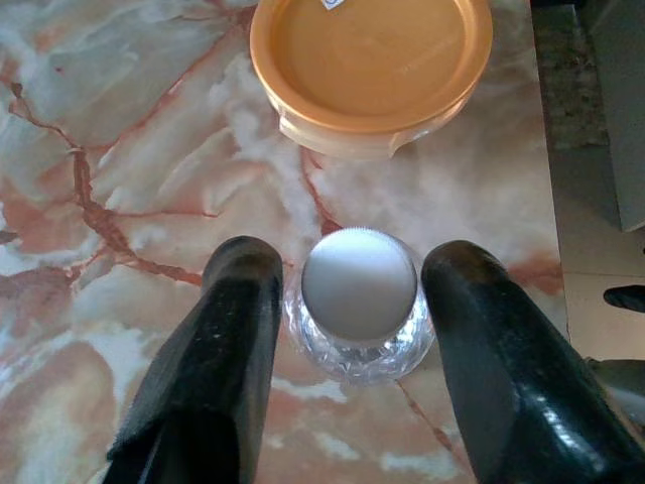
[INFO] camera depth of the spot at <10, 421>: 24.5 cm.
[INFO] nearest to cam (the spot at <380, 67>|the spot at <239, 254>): The spot at <239, 254>.
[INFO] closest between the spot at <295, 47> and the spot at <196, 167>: The spot at <295, 47>.
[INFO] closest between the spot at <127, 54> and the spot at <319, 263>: The spot at <319, 263>.
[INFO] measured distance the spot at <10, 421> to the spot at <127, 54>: 27.1 cm.
